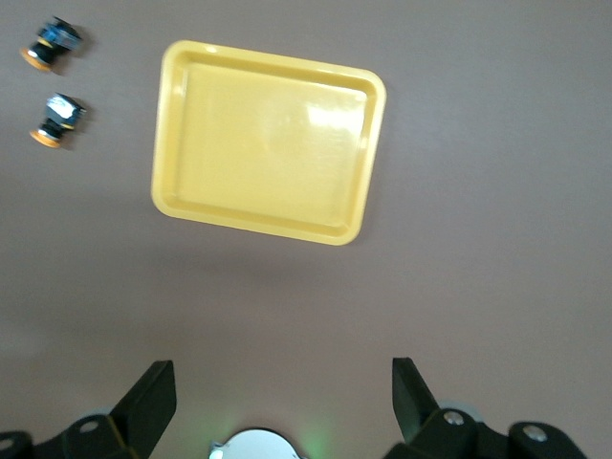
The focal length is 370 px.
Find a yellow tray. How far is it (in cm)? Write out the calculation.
Position in the image: (268, 142)
Opposite edges: (157, 124), (373, 162)
Size in the image = sqrt((373 - 157)^2 + (162 - 124)^2) = 219 px
Real size: about 33.5 cm
Distance from the camera = focal length * real size / size in the image = 370 * 33.5 / 219 = 56.6 cm
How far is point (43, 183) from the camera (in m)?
0.617
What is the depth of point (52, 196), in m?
0.620
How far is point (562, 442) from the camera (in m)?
0.093
